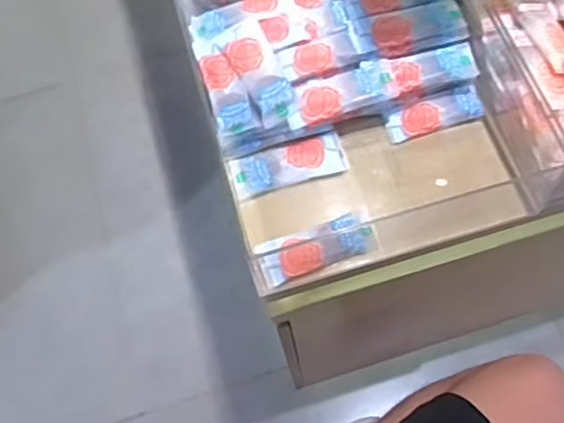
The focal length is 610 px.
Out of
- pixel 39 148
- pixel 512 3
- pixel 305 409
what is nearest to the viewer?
pixel 512 3

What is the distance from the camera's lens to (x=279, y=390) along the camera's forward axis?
108.5cm

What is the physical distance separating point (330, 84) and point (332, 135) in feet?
0.178

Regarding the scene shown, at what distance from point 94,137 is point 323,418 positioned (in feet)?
2.562

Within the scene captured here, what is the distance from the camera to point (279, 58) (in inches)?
26.03

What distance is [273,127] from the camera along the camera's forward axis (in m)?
0.641

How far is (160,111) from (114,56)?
0.681 feet

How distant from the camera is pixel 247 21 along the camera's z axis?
67.3 cm

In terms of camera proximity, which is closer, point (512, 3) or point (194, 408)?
point (512, 3)

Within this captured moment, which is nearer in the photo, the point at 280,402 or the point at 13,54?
the point at 280,402

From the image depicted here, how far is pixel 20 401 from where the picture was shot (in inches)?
44.16

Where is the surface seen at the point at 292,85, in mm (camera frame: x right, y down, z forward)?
(12, -131, 650)

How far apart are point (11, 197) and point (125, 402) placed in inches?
19.97

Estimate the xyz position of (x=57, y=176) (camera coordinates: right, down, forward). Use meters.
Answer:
(-0.475, -0.073, 1.342)

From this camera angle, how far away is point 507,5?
25.26 inches

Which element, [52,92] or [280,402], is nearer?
[280,402]

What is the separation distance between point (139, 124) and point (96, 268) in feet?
1.123

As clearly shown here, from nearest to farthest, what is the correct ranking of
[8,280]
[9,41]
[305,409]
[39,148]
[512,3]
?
[512,3], [305,409], [8,280], [39,148], [9,41]

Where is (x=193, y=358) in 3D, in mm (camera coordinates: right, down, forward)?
(-164, 274, 1133)

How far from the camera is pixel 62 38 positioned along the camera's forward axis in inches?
59.78

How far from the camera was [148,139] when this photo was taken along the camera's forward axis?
137.1cm

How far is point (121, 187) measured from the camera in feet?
4.352

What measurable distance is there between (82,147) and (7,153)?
15.2cm
